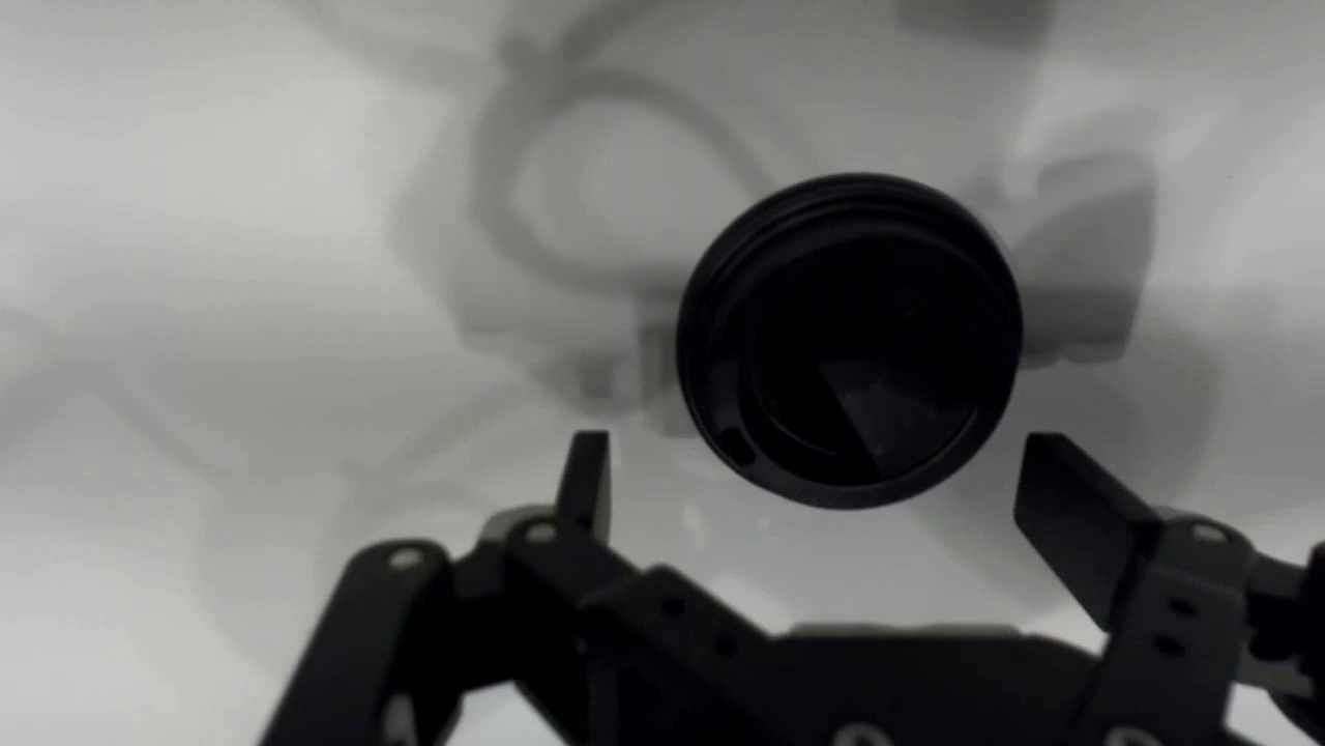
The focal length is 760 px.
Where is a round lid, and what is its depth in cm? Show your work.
Position in the image: (849, 342)
Opposite edges: (683, 298), (1013, 381)
Apparent size = √((1013 − 683)² + (381 − 298)²) = 340 px
Real size ≈ 6.9 cm
Distance from the camera = focal length × real size ÷ apparent size = 760 × 6.9 ÷ 340 = 15.4 cm
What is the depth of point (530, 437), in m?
0.18
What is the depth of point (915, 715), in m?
0.08
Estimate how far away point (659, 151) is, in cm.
15.6
